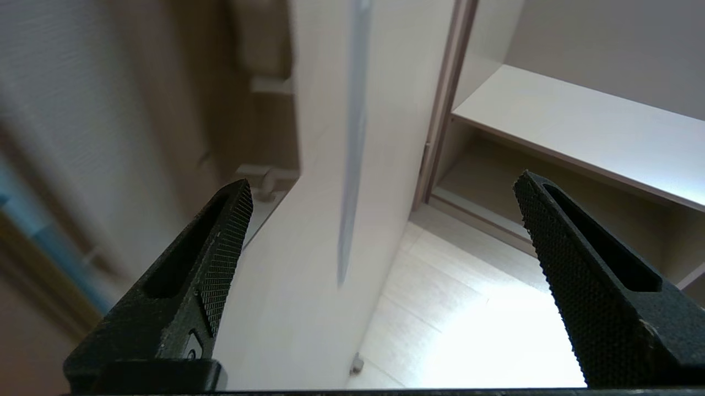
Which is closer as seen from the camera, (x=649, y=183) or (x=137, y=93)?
(x=137, y=93)

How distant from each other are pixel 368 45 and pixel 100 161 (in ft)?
1.066

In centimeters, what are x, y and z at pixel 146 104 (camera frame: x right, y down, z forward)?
(-7.8, -3.8, 13.4)

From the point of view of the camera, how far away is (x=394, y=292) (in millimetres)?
1107

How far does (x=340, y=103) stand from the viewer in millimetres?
366

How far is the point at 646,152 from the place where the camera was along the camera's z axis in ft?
3.369

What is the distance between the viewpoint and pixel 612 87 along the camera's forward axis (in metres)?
1.236

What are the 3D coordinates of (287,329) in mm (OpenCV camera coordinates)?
(-76, 143, 414)

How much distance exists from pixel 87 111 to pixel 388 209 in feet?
2.375

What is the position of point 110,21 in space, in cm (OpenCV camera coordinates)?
(-7.7, -5.8, 11.3)

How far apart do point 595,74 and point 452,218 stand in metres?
0.702

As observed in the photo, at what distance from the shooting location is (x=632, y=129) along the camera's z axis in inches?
43.55

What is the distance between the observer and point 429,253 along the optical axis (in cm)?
121.4

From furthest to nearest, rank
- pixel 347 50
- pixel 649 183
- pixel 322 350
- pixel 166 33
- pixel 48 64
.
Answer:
pixel 649 183 → pixel 322 350 → pixel 347 50 → pixel 166 33 → pixel 48 64

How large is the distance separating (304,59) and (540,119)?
41.33 inches

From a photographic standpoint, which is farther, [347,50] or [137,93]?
[347,50]

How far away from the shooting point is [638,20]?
1101mm

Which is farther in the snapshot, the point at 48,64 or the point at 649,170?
the point at 649,170

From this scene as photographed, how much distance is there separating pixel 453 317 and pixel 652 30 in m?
1.075

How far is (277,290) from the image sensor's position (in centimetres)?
35.3

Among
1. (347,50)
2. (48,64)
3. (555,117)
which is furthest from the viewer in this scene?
(555,117)

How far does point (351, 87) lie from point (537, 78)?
118.5cm

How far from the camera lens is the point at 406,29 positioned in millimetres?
514
